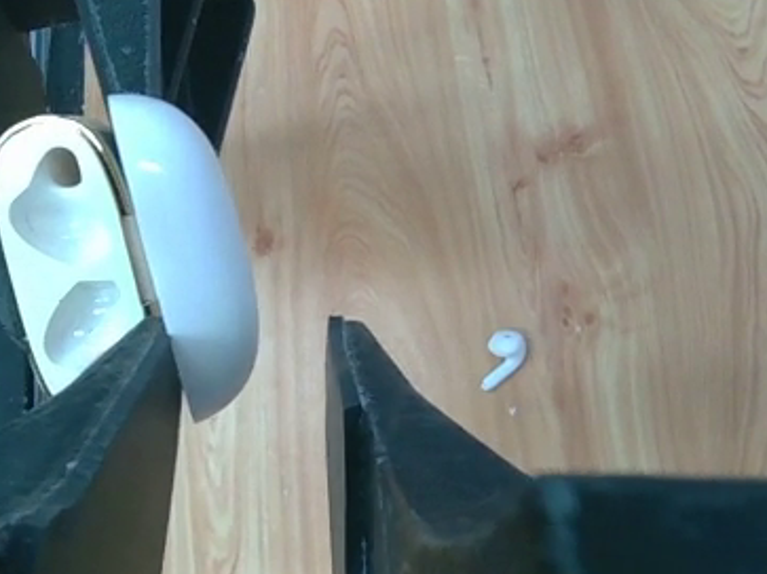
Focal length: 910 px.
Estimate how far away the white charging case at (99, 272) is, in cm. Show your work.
True size ≈ 3.9 cm
Edge pixels: (15, 294), (242, 235)
Size in pixels = sqrt((242 - 15)^2 + (294 - 235)^2) = 235 px
Depth = focal length * true size / size in pixels = 910 * 3.9 / 235 = 15.1 cm
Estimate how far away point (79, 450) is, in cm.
9.0
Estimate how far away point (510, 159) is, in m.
0.480
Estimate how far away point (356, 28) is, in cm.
53.5
